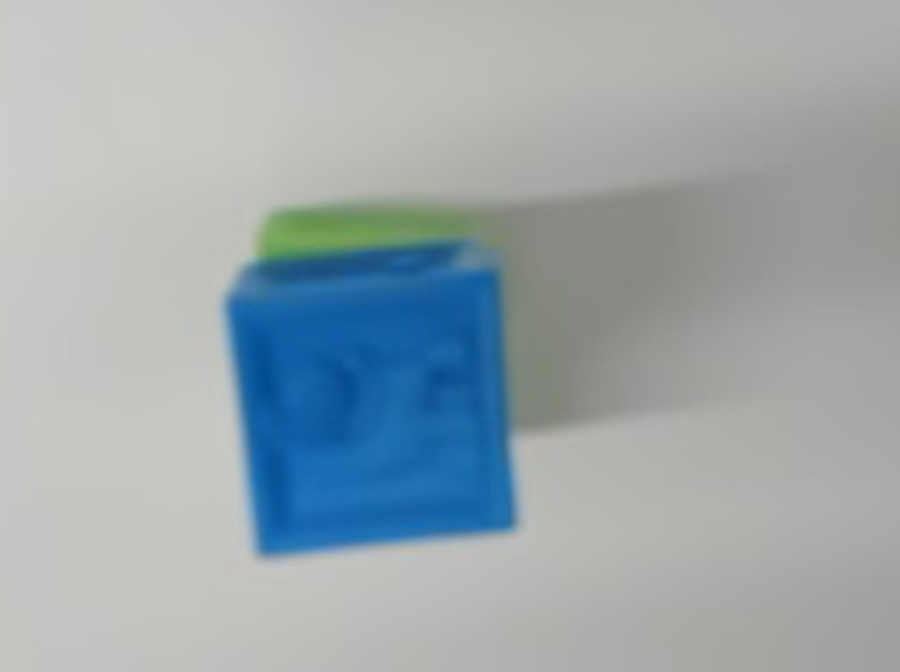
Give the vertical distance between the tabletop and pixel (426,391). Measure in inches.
4.1 inches
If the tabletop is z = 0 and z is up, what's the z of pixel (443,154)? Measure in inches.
0.0 inches
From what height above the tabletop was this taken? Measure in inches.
17.7 inches
